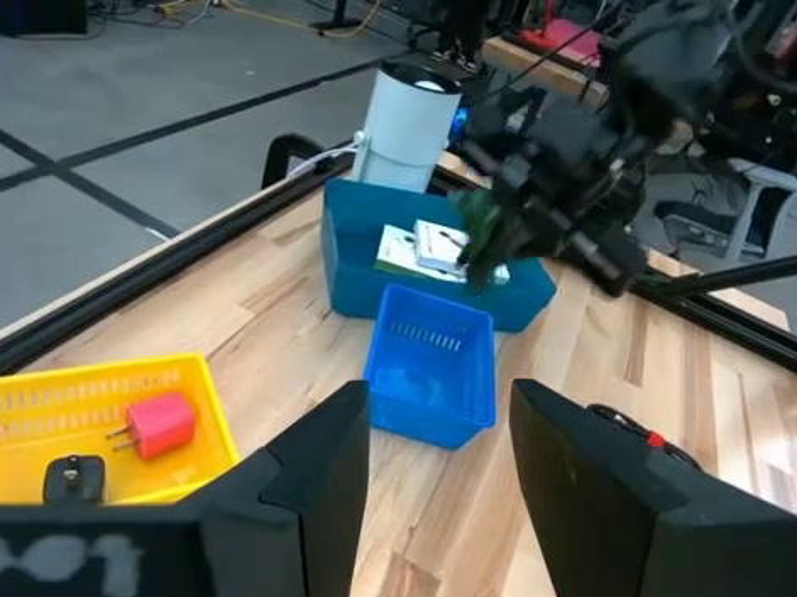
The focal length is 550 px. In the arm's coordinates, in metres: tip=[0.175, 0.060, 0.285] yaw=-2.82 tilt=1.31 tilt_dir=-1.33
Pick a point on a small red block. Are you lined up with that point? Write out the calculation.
Small red block: pixel (161, 421)
Going straight down, the gripper lands: below the picture
Gap right in the picture ≈ -0.110 m
Gap up in the picture ≈ 0.188 m
Picture right, in the arm's axes = (cos(yaw), sin(yaw)) = (cos(-2.82), sin(-2.82)) = (-0.949, -0.316)
Picture up, in the arm's axes = (-sin(yaw), cos(yaw)) = (0.316, -0.949)
Move = gap right × picture right + gap up × picture up = -0.110 × (-0.949, -0.316) + 0.188 × (0.316, -0.949) = (0.164, -0.144) m
New position = tip + move = (0.175, 0.060) + (0.164, -0.144) = (0.339, -0.084) m
Distance to move = √(0.164² + (-0.144)²) = 0.218 m
Lined up (within 0.02 m)? 0.218 ≥ 0.02, so no
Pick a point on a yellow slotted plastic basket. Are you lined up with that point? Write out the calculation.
Yellow slotted plastic basket: pixel (38, 416)
Going straight down, the gripper lands: below the picture
Gap right in the picture ≈ -0.189 m
Gap up in the picture ≈ 0.181 m
Picture right, in the arm's axes = (cos(yaw), sin(yaw)) = (cos(-2.82), sin(-2.82)) = (-0.949, -0.316)
Picture up, in the arm's axes = (-sin(yaw), cos(yaw)) = (0.316, -0.949)
Move = gap right × picture right + gap up × picture up = -0.189 × (-0.949, -0.316) + 0.181 × (0.316, -0.949) = (0.237, -0.112) m
New position = tip + move = (0.175, 0.060) + (0.237, -0.112) = (0.412, -0.052) m
Distance to move = √(0.237² + (-0.112)²) = 0.262 m
Lined up (within 0.02 m)? 0.262 ≥ 0.02, so no
